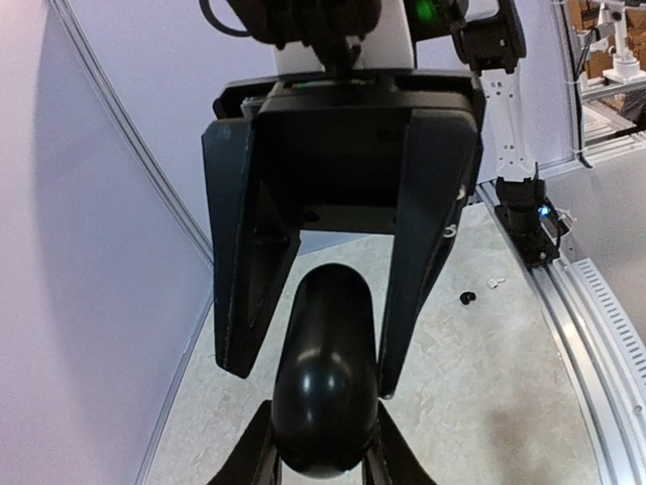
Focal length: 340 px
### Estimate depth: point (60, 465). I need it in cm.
around 36.2 centimetres

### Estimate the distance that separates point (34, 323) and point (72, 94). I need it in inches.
around 20.0 inches

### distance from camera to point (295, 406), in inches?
around 2.6 inches

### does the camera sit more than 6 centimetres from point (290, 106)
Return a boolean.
true

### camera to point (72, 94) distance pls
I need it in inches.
around 23.4 inches

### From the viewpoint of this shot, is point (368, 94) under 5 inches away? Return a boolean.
true

